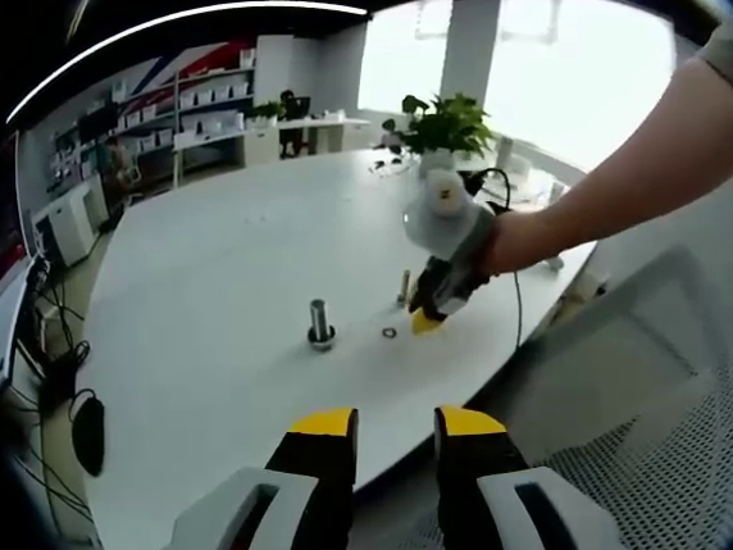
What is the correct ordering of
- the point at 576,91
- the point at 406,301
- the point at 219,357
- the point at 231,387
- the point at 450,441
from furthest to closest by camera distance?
1. the point at 576,91
2. the point at 406,301
3. the point at 219,357
4. the point at 231,387
5. the point at 450,441

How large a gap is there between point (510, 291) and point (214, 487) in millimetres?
535

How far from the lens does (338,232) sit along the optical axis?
582 mm

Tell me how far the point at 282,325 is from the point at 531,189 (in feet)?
4.200

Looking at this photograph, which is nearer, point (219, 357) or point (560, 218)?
point (560, 218)

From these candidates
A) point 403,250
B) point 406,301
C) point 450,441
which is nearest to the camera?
point 450,441

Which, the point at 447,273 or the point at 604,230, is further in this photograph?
the point at 447,273

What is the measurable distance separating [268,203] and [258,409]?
1.946 ft

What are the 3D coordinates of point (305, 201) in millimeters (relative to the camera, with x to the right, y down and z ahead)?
(-170, -202, 723)

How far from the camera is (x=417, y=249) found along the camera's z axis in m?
0.543

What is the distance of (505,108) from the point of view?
2.043 m

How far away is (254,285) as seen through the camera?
1.414 feet

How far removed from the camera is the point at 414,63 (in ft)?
9.167

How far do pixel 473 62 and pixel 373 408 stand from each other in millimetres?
3064

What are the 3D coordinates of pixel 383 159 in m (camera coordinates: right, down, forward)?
(0.073, -0.549, 1.212)

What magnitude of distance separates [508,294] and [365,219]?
366 millimetres

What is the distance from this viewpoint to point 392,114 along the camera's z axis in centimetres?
342.2

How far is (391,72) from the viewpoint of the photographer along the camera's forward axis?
10.229 feet

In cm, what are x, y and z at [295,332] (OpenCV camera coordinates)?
(-9.8, 7.7, 35.6)

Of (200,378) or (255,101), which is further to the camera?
(255,101)

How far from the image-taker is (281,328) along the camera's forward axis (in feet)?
1.181

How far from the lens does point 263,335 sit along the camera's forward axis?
34.8cm

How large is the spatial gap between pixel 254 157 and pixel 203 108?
276.6 cm
